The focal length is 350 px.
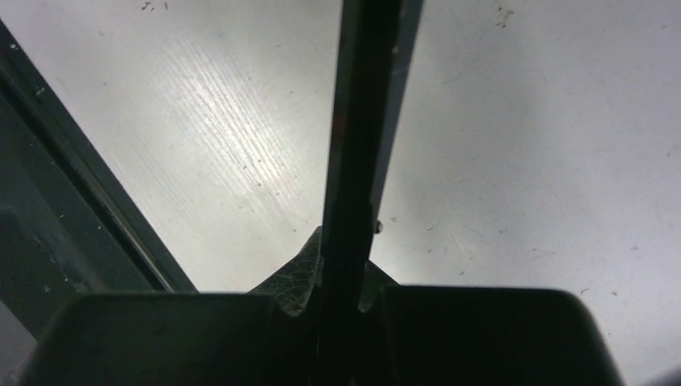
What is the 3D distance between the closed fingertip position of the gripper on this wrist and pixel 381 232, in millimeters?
169

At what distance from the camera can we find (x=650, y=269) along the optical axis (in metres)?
0.32

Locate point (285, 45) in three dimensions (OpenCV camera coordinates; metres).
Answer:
(-0.042, -0.119, 0.281)

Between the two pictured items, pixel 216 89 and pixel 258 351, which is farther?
pixel 216 89

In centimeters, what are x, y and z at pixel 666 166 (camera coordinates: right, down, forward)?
(28.2, -2.2, 29.5)

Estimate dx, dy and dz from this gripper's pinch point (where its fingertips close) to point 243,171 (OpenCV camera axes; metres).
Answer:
(-0.079, -0.036, 0.154)

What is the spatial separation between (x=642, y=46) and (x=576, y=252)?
6.97 inches

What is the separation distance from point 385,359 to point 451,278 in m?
0.31

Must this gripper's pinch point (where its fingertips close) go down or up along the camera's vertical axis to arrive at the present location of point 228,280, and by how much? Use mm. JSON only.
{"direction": "down", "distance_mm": 64}

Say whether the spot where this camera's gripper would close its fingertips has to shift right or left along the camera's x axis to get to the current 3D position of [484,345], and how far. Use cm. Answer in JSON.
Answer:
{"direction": "right", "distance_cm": 1.6}

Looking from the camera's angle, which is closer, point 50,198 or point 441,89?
point 441,89

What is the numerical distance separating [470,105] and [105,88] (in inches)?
12.05

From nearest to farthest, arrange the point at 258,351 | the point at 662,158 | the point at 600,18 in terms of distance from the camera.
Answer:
the point at 258,351, the point at 600,18, the point at 662,158

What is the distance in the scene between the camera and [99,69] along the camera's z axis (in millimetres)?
287

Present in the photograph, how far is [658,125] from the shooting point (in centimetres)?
28.8

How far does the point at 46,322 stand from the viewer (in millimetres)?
334

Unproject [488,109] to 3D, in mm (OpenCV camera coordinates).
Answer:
(125, -69, 288)

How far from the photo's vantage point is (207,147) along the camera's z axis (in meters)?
0.30

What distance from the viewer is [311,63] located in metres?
0.28

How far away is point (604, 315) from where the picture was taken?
32.6 centimetres

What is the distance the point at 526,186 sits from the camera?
301mm

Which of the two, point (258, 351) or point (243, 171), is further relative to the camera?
point (243, 171)

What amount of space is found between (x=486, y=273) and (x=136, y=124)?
337 millimetres

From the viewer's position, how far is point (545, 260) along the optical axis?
31.5cm

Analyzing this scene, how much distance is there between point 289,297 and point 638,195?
35.4 centimetres

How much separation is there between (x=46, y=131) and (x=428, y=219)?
13.54 inches

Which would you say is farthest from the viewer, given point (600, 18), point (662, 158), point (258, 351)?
point (662, 158)
